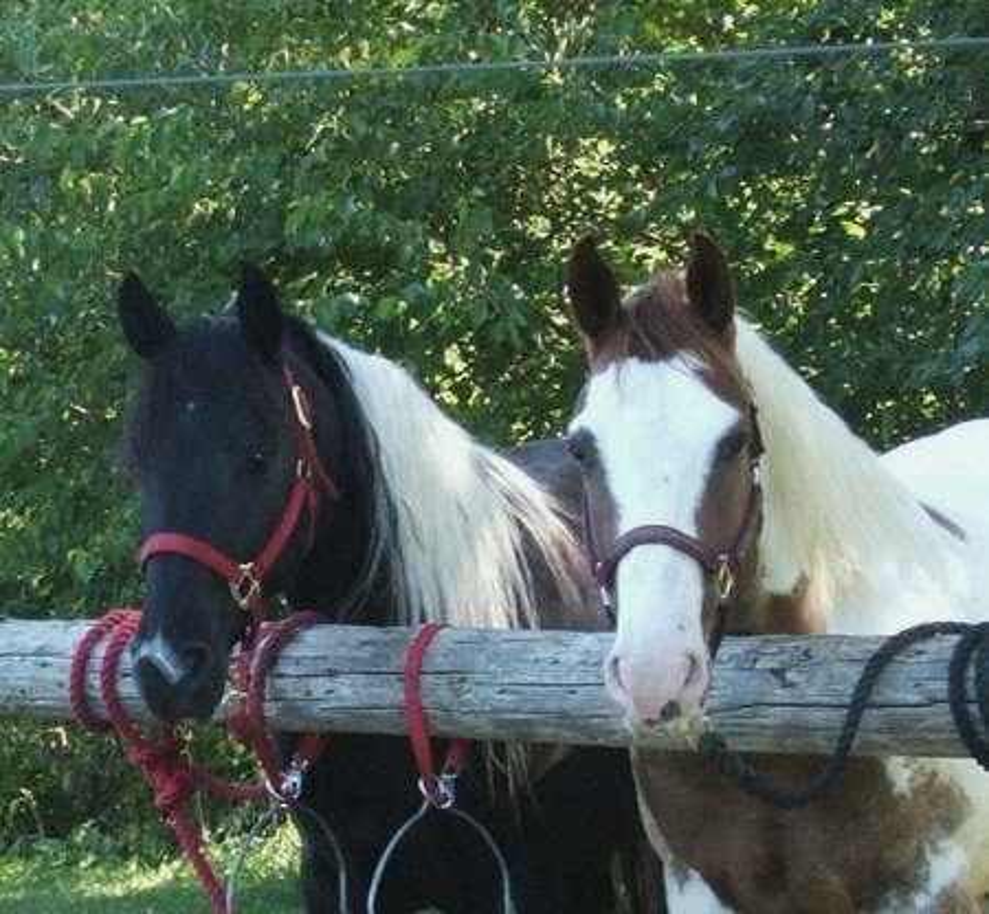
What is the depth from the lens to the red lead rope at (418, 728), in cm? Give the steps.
Edge pixels: (417, 634), (448, 808)
Physical size across the line of sight ≈ 32.5 cm
Apparent size = √((448 - 417)² + (808 - 634)²) = 177 px
Focal length ≈ 3560 px
Depth = focal length · physical size / apparent size = 3560 · 32.5 / 177 = 653.7 cm
